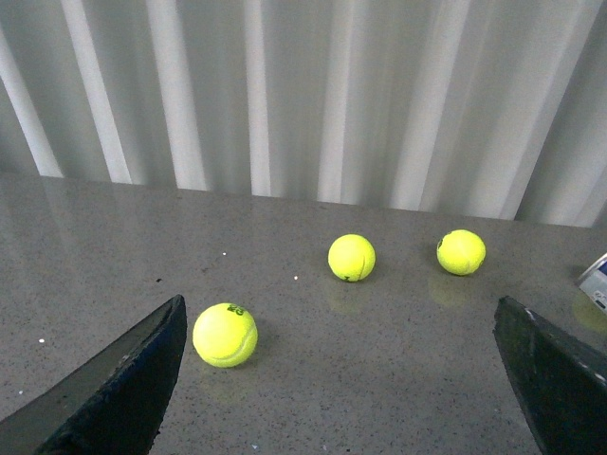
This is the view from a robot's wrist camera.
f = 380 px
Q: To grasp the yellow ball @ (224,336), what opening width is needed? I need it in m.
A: 0.063m
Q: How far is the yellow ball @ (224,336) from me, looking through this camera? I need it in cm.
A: 37.2cm
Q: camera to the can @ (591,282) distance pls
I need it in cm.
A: 52.2cm
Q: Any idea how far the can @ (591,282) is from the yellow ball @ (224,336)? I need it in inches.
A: 19.8in
